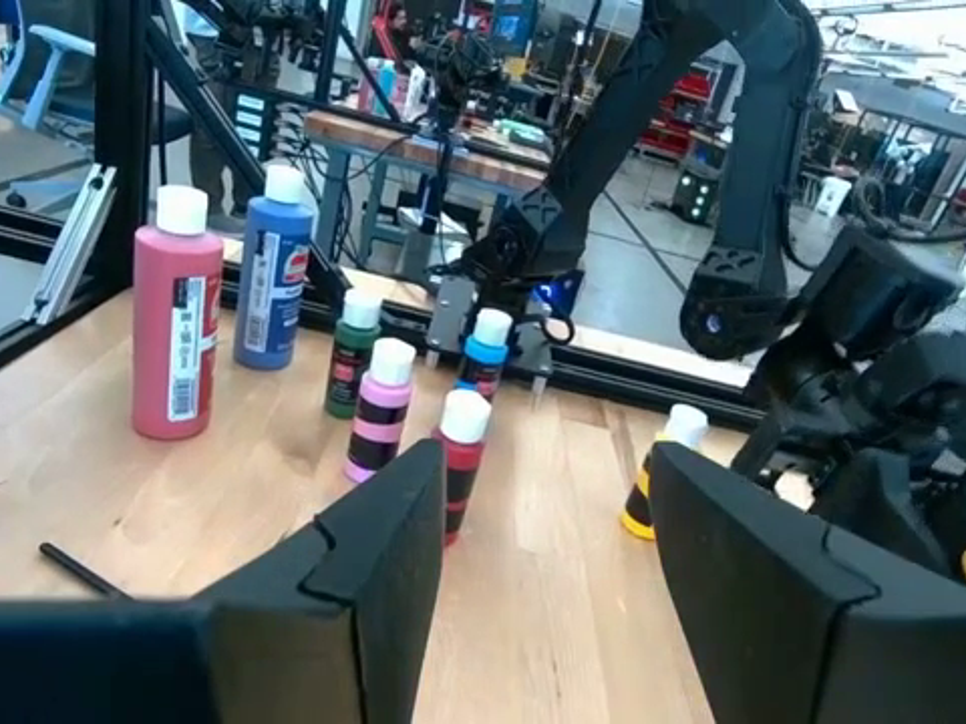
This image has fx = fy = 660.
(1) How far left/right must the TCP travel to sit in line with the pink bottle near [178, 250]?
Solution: left by 196 mm
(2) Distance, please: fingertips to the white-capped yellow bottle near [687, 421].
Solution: 354 mm
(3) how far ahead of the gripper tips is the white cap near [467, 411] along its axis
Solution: 247 mm
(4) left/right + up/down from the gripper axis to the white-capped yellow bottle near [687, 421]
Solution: right by 119 mm, then down by 140 mm
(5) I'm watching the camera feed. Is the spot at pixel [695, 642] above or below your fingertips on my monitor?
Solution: below
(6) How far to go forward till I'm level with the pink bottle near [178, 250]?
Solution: 281 mm
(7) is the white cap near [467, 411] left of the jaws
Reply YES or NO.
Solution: YES
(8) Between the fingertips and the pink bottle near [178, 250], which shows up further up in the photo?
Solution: the pink bottle near [178, 250]
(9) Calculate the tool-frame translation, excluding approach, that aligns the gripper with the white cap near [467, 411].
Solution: left by 27 mm, then down by 106 mm
